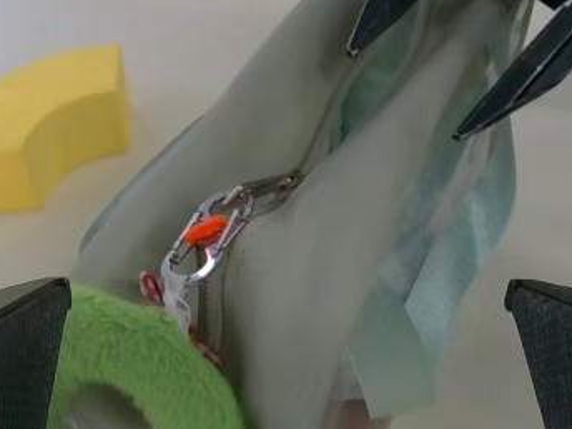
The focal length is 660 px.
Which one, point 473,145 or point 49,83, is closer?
point 473,145

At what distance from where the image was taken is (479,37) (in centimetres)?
22.3

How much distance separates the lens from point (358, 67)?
0.751 feet

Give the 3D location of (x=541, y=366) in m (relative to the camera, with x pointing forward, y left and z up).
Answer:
(0.096, -0.037, -0.022)

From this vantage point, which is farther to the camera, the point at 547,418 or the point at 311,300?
the point at 311,300

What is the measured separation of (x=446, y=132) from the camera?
205mm

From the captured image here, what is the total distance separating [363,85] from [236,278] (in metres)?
0.100

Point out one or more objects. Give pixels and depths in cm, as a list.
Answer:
- green plush keychain (148,419): 13.2 cm
- curved yellow sponge (34,128): 34.9 cm

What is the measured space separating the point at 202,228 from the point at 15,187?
24.2cm

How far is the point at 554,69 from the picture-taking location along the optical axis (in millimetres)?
212

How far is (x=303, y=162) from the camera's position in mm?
204

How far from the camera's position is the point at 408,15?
0.237 m

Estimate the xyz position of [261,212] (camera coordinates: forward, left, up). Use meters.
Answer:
(0.169, 0.006, 0.000)

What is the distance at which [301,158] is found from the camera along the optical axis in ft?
0.671

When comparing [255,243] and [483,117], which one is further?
[483,117]

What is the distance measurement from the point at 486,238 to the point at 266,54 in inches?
4.32

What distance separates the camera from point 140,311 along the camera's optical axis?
5.14 inches

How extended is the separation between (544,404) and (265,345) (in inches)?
2.62
